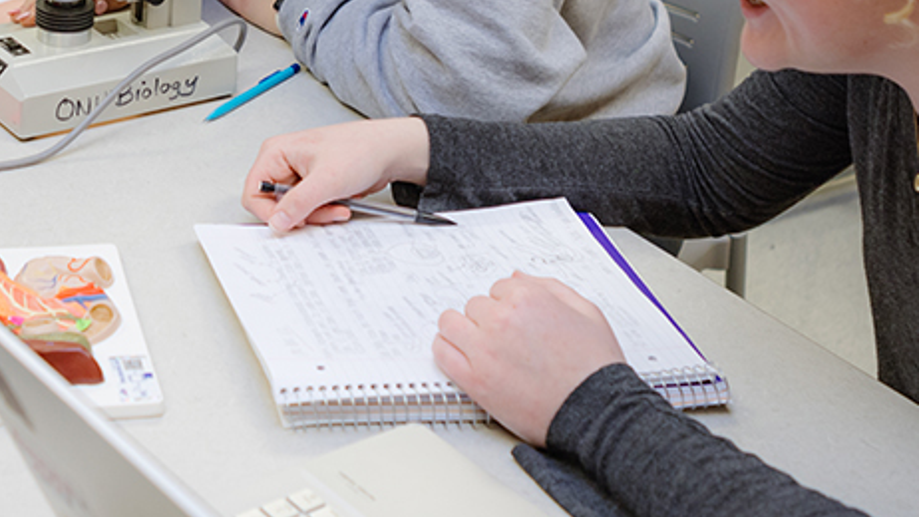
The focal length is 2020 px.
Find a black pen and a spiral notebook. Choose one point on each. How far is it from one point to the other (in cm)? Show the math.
Black pen: at (368, 207), depth ≈ 120.3 cm
Spiral notebook: at (398, 297), depth ≈ 111.8 cm
Gap across the image ≈ 4.5 cm
Depth gap = 120.3 - 111.8 = 8.5 cm
Total distance = √(gap across the image² + depth gap²) = √(4.5² + 8.5²) = 9.6 cm
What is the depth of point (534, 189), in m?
1.236
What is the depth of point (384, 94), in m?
1.323
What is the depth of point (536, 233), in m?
1.194
